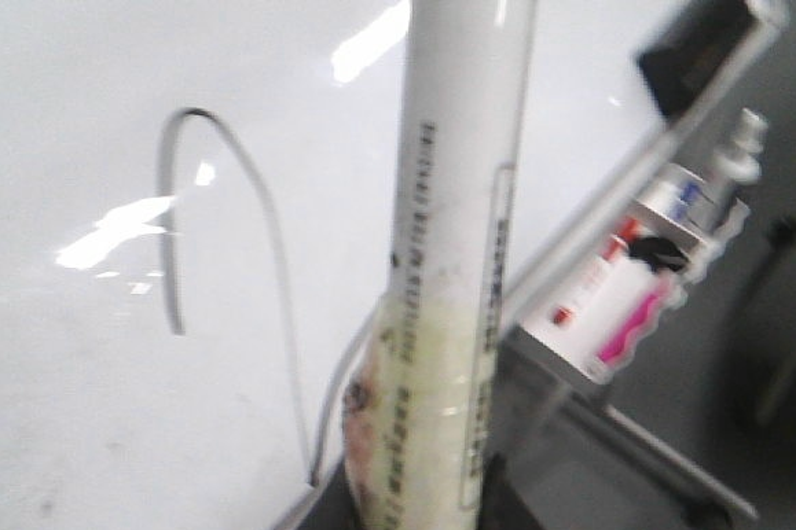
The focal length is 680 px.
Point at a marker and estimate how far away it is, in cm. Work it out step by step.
Location: (418, 398)
Opposite edges: (373, 320), (495, 334)
Apparent size = √((495 − 373)² + (334 − 320)²) = 123 px
True size ≈ 1.6 cm
Distance = focal length × true size ÷ apparent size = 680 × 1.6 ÷ 123 = 8.8 cm
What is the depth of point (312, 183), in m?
0.33
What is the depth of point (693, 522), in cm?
121.7
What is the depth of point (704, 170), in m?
0.70
